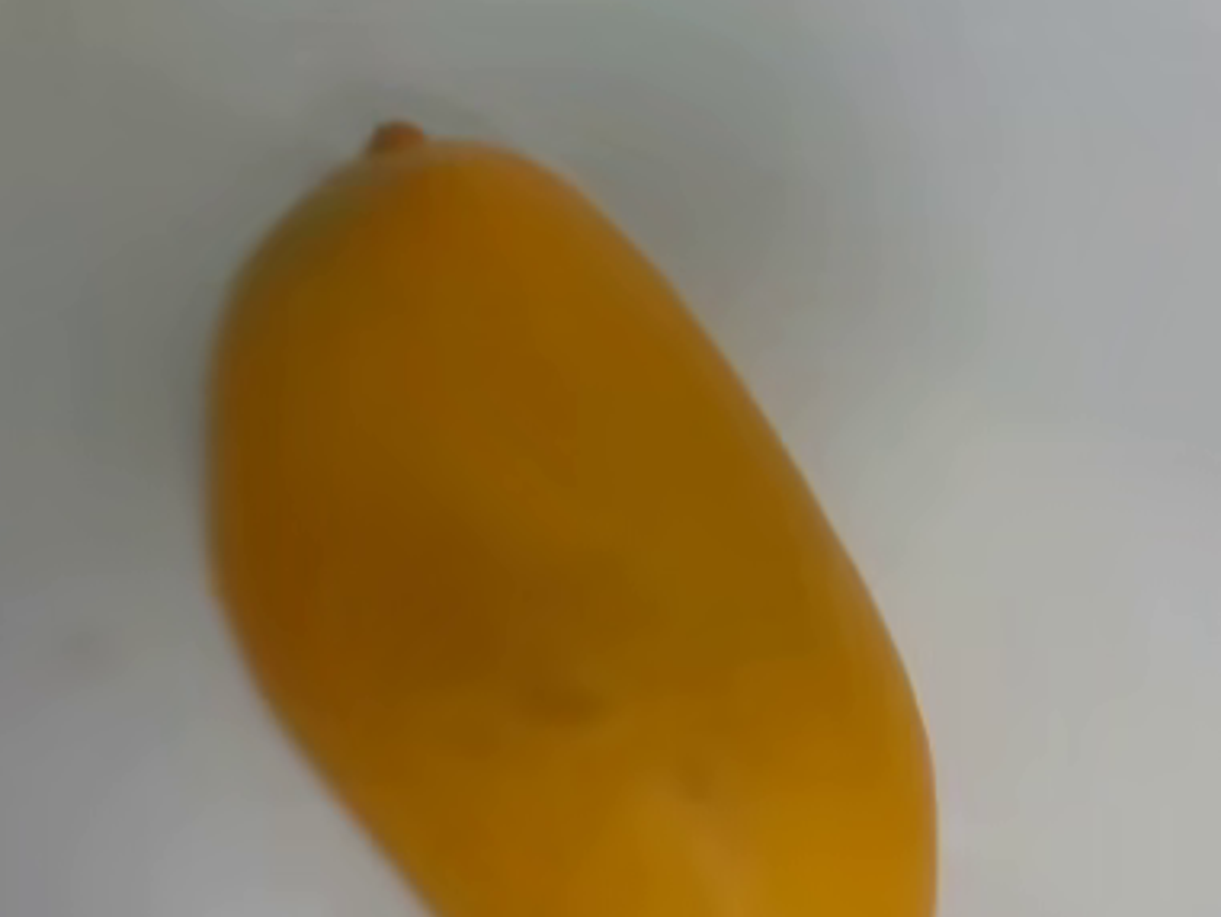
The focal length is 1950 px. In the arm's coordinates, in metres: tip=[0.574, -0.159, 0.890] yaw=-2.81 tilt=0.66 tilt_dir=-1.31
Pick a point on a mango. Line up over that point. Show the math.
Mango: pixel (568, 617)
Spot straight below the gripper: (535, 847)
Error right in the picture ≈ 0.002 m
Error up in the picture ≈ 0.022 m
Picture right, in the arm's axes = (cos(yaw), sin(yaw)) = (cos(-2.81), sin(-2.81)) = (-0.946, -0.326)
Picture up, in the arm's axes = (-sin(yaw), cos(yaw)) = (0.326, -0.946)
Move = error right × picture right + error up × picture up = 0.002 × (-0.946, -0.326) + 0.022 × (0.326, -0.946) = (0.005, -0.021) m
Goal = tip + move = (0.574, -0.159) + (0.005, -0.021) = (0.579, -0.180) m
Length of the move = √(0.005² + (-0.021)²) = 0.022 m
Lined up before moving (within 0.02 m)? 0.022 ≥ 0.02, so no
